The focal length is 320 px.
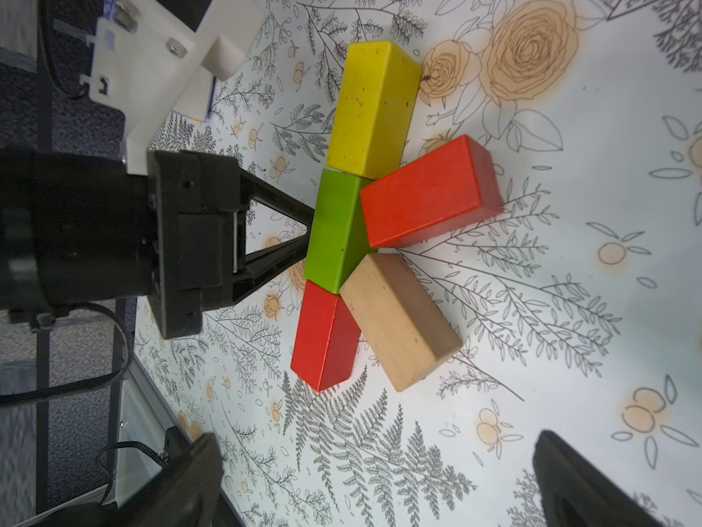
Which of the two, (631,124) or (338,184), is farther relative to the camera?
(338,184)

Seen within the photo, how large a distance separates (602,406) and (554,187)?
0.085 m

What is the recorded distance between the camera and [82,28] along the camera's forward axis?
40.1cm

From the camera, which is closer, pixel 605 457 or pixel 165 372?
pixel 605 457

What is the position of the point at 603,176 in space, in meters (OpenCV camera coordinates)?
(0.101, -0.032, 0.121)

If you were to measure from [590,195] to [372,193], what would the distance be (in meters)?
0.094

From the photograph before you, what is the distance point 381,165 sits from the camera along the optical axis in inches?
6.79

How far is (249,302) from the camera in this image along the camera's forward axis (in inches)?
11.48

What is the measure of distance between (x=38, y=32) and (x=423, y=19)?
44.3 centimetres

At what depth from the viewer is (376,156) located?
0.550 feet

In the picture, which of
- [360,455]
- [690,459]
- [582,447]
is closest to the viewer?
[690,459]

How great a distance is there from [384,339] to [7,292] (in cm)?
14.8

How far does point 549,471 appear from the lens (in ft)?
0.269

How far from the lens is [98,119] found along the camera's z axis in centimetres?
43.5

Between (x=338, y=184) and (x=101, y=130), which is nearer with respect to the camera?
(x=338, y=184)

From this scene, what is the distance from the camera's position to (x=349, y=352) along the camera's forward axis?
0.667 feet

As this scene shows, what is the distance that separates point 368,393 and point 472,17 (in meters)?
0.201

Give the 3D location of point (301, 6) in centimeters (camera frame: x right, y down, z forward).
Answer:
(-3.5, -17.5, 23.9)

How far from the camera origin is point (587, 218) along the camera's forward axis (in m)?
0.124

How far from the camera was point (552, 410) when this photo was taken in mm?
133

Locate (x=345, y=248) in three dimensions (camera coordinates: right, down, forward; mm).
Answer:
(-2, -8, 174)

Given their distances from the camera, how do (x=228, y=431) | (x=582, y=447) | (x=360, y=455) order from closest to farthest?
(x=582, y=447)
(x=360, y=455)
(x=228, y=431)

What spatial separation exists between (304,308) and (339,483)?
120 mm
